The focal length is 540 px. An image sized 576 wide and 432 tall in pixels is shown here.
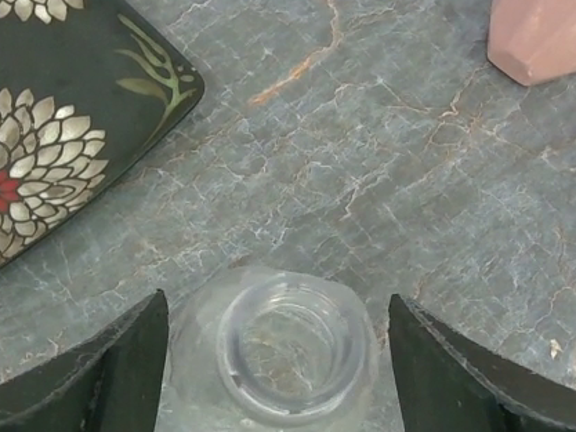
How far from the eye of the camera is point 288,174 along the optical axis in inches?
13.47

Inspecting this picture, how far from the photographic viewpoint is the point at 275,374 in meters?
0.297

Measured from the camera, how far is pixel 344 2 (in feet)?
1.285

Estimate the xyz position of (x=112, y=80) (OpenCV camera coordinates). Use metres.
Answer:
(-0.111, -0.085, 0.343)

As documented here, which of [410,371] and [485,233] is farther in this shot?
[485,233]

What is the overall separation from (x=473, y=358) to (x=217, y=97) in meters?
0.290

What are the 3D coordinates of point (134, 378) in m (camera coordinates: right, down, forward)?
(-0.033, 0.035, 0.114)

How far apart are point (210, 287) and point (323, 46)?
18.5 cm

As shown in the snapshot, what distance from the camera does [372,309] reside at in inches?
12.45

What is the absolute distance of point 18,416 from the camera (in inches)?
2.76

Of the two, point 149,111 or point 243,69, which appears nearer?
point 149,111

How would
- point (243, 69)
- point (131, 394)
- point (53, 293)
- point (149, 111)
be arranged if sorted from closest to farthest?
1. point (131, 394)
2. point (53, 293)
3. point (149, 111)
4. point (243, 69)

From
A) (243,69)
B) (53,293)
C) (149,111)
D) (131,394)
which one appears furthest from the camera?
(243,69)

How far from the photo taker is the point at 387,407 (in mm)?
298

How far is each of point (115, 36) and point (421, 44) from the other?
0.683ft

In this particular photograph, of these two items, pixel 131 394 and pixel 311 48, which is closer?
pixel 131 394

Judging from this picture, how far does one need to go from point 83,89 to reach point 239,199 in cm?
12.1

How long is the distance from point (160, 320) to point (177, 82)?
22.7cm

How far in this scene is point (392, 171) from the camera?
34.8 cm

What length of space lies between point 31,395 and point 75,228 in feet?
0.835

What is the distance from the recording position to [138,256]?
0.317 m

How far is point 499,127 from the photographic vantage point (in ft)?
1.198

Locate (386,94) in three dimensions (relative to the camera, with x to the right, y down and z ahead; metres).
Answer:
(0.066, -0.082, 0.368)
